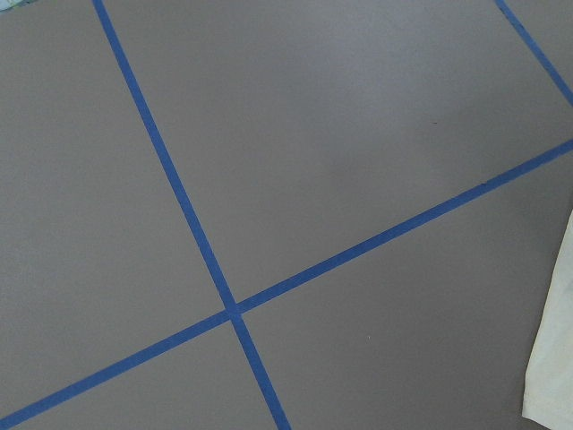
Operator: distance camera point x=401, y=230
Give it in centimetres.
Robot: Maybe 38.5 centimetres.
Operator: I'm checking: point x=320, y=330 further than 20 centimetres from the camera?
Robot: yes
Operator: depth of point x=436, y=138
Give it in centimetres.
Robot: Roughly 41.0 centimetres from the viewpoint.
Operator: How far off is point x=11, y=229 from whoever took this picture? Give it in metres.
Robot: Around 0.383 metres.
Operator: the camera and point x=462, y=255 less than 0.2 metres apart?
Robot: no
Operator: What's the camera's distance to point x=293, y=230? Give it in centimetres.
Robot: 38.4 centimetres or so.
